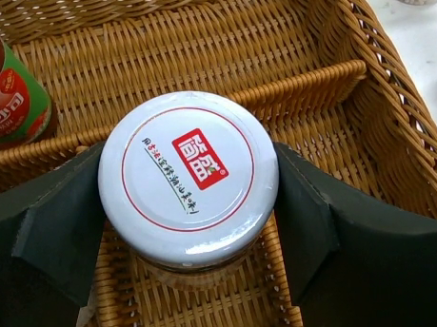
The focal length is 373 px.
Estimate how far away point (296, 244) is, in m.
0.105
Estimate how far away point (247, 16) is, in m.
0.290
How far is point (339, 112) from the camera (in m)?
0.260
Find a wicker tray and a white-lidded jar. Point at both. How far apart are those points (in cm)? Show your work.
Wicker tray: at (191, 1), depth ~ 29.0 cm
White-lidded jar: at (187, 179), depth ~ 11.6 cm
Offset across the image ~ 10.7 cm
Depth offset = 29.0 - 11.6 = 17.4 cm
Straight-line distance = sqrt(offset across the image**2 + depth offset**2) = sqrt(10.7**2 + 17.4**2) = 20.4 cm
